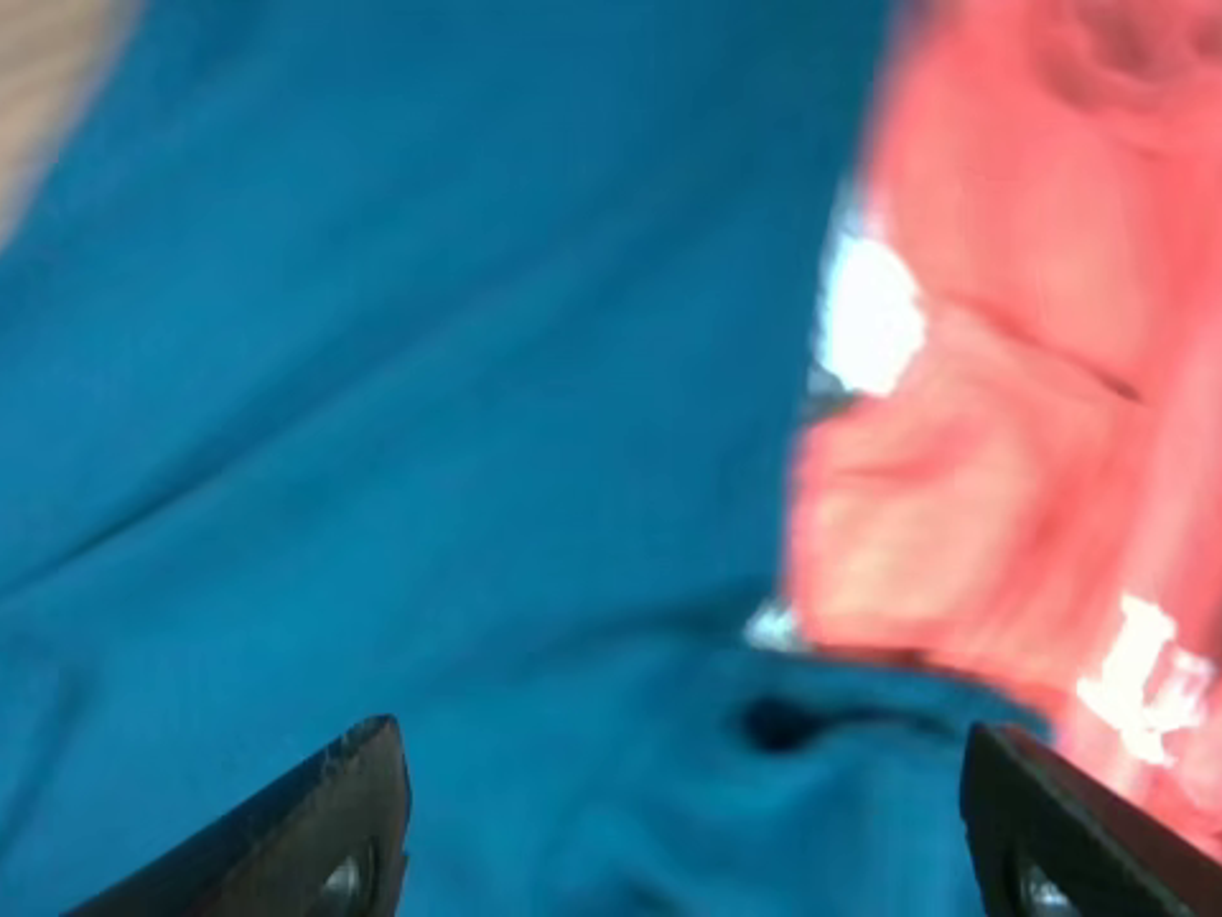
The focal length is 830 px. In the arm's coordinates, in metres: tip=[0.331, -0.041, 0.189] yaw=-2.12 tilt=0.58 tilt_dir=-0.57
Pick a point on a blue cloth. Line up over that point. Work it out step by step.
Blue cloth: at (350, 383)
Where the gripper would land: (697, 642)
Offset right in the image ~ -0.131 m
Offset up in the image ~ 0.093 m
Image right, in the arm's axes = (cos(yaw), sin(yaw)) = (cos(-2.12), sin(-2.12)) = (-0.522, -0.853)
Image up, in the arm's axes = (-sin(yaw), cos(yaw)) = (0.853, -0.522)
Move = offset right * image right + offset up * image up = -0.131 * (-0.522, -0.853) + 0.093 * (0.853, -0.522) = (0.148, 0.063) m
Goal = tip + move = (0.331, -0.041) + (0.148, 0.063) = (0.479, 0.022) m
Distance to move = sqrt(0.148**2 + 0.063**2) = 0.161 m
Lined up before the move (within 0.02 m)? 0.161 >= 0.02, so no
